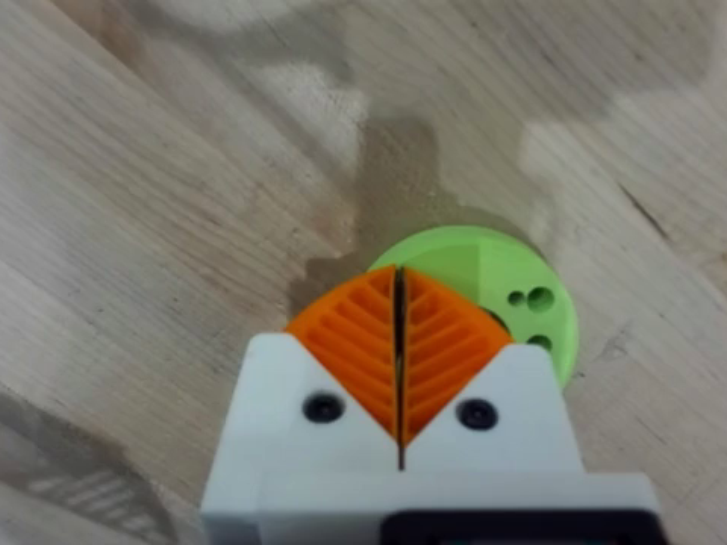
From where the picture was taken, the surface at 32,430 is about 9.7 inches away.
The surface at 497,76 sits 7.6 inches from the camera.
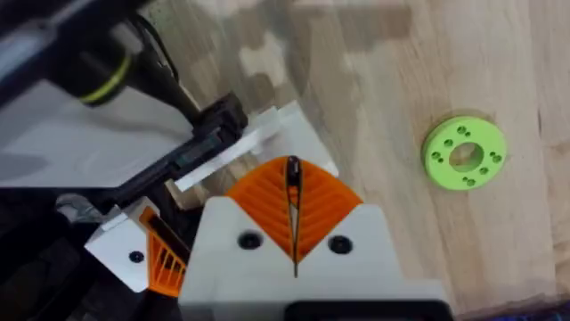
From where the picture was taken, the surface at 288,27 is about 13.6 inches away.
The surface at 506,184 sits 15.8 inches from the camera.
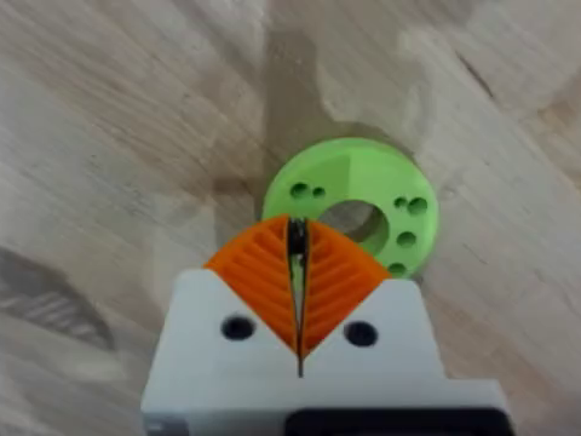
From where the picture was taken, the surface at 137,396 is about 11.7 inches away.
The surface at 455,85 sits 8.1 inches from the camera.
